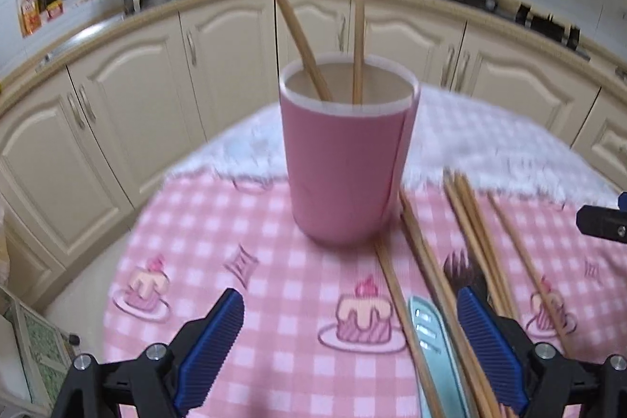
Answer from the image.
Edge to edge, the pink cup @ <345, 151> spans 7.3 centimeters.
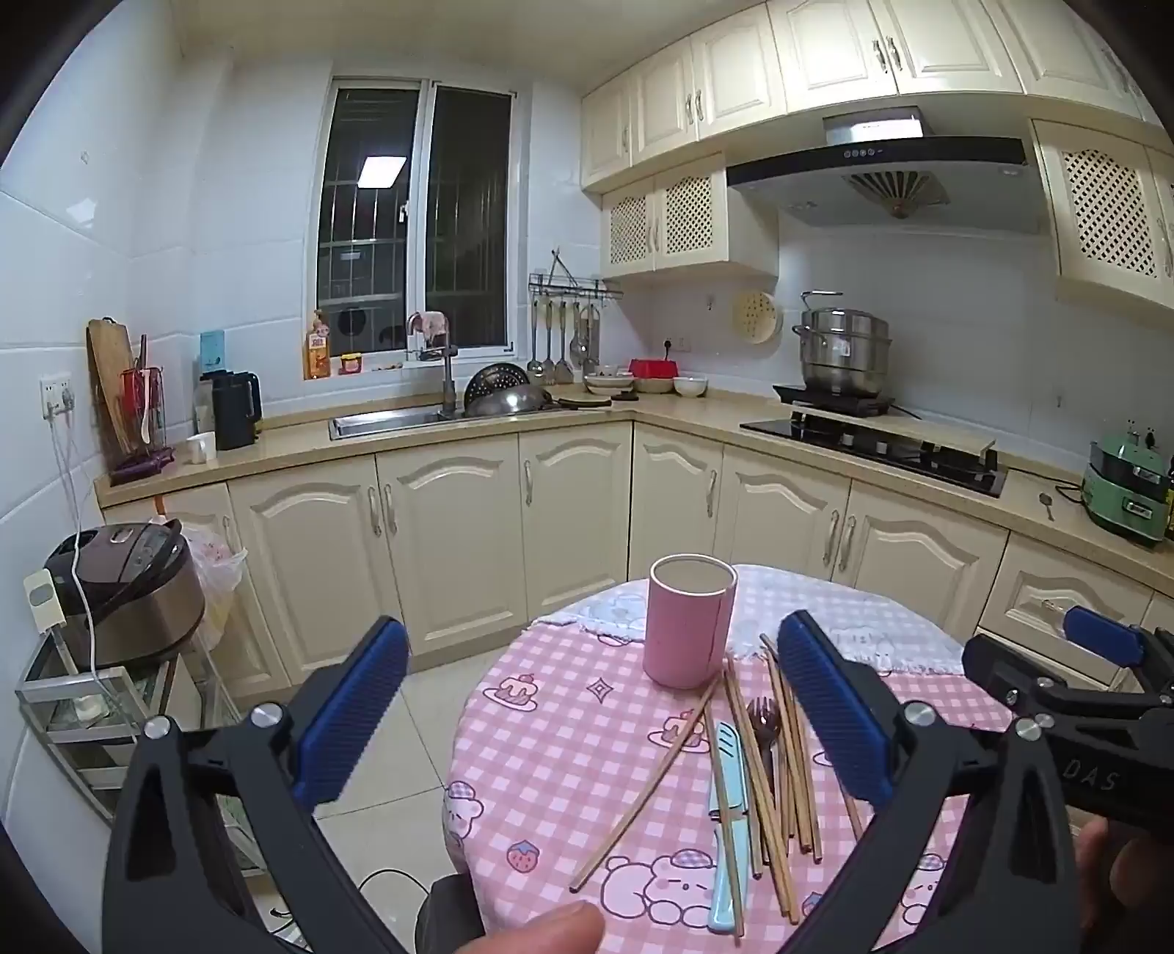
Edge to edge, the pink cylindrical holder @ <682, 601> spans 7.5 centimeters.
